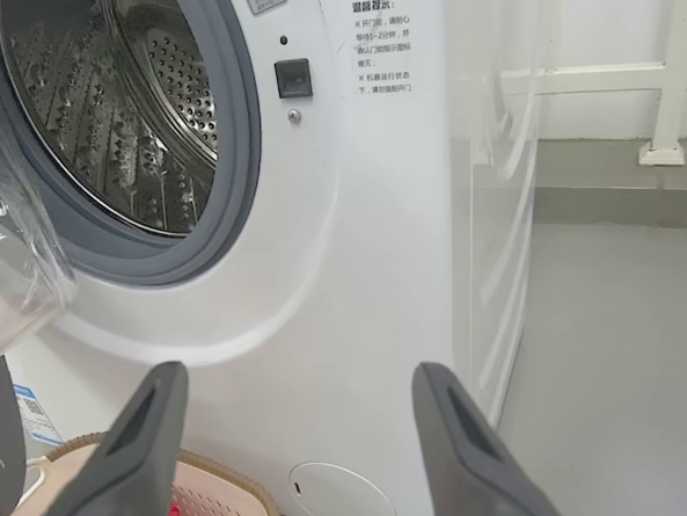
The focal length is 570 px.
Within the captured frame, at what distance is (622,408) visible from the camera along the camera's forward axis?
72.2 centimetres

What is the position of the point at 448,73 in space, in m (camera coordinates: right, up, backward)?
(0.053, 0.094, -0.315)

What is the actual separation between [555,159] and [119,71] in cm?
86.5

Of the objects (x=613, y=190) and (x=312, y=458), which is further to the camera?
(x=613, y=190)

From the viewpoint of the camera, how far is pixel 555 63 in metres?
1.195

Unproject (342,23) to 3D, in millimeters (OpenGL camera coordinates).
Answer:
(-2, 121, -316)

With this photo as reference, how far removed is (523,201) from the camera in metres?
0.651

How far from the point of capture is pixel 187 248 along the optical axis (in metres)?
0.454

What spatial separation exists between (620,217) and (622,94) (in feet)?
0.883

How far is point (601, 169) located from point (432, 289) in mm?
922

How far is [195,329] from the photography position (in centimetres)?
50.6

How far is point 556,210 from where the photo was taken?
1.148 m

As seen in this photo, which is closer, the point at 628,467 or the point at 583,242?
the point at 628,467

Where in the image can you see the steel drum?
(108, 103)

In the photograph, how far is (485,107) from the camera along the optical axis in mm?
407

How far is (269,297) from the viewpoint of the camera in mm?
447

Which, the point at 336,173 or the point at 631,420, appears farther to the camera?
the point at 631,420

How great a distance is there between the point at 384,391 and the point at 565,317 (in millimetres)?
554
